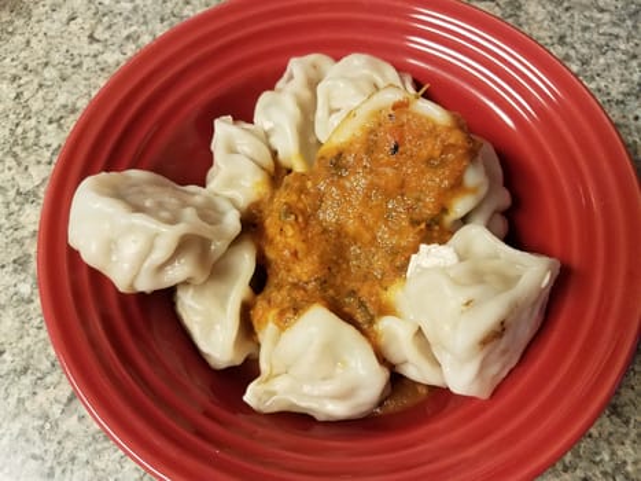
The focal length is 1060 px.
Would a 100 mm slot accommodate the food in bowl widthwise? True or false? false
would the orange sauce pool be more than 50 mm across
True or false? true
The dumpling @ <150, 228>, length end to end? At full length, the dumpling @ <150, 228> measures close to 60 mm.
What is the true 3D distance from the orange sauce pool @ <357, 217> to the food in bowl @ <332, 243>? The distance from the orange sauce pool @ <357, 217> to the food in bowl @ <332, 243> is 13 mm.
